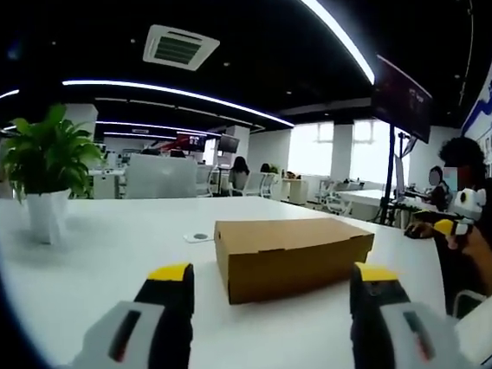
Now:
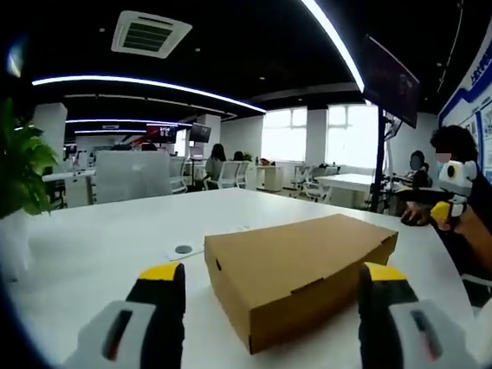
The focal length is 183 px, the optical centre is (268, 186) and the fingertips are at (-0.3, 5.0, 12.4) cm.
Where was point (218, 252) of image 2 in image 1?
[222, 228]
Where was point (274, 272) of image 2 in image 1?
[255, 241]
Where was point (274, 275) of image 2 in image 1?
[254, 242]
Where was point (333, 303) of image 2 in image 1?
[309, 279]
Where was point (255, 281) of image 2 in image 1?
[240, 243]
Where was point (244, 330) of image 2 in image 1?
[227, 279]
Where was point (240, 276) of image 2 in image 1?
[231, 240]
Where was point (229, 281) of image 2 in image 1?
[223, 243]
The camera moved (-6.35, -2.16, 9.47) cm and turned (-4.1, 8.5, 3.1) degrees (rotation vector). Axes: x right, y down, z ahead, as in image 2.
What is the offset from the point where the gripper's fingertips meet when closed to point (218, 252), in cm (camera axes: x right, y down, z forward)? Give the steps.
Same point in image 1: (222, 228)
Lens distortion: small
Without the rotation = (222, 228) rotated by (4.1, -8.5, -3.1) degrees = (195, 219)
Parallax in y = 219 - 252 = -33 px
Pixels from centre = 219 - 186 = 33 px
Depth = (focal length · move down - pixels from centre · move ahead) / parallax = (183 · (-2.16) - 33 · 9.47) / (-33) = (-395.28 - 312.51) / (-33) = -707.79 / (-33) = 21.4 cm
Right of the camera ≈ -6.4 cm
Down from the camera ≈ 8.3 cm
From the fingertips = (right, down, depth) - fingertips = (-6.4, 8.3, 21.4) - (-0.3, 5.0, 12.4) = (-6.1, 3.3, 9.0) cm
Between the fingers? no
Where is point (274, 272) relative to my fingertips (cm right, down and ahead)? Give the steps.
Same point in image 1: (255, 241)
Lens distortion: small
Without the rotation = (255, 241) rotated by (4.1, -8.5, -3.1) degrees = (230, 229)
Parallax in x = 230 - 274 = -44 px
Pixels from centre = 230 - 268 = -38 px
Depth = (focal length · move right - pixels from centre · move ahead) / parallax = (183 · (-6.35) - (-38) · 9.47) / (-44) = (-1162.05 - (-359.86)) / (-44) = -802.19 / (-44) = 18.2 cm
Right of the camera ≈ 0.6 cm
Down from the camera ≈ 9.2 cm
From the fingertips = (right, down, depth) - fingertips = (0.6, 9.2, 18.2) - (-0.3, 5.0, 12.4) = (0.9, 4.2, 5.8) cm
Between the fingers? no
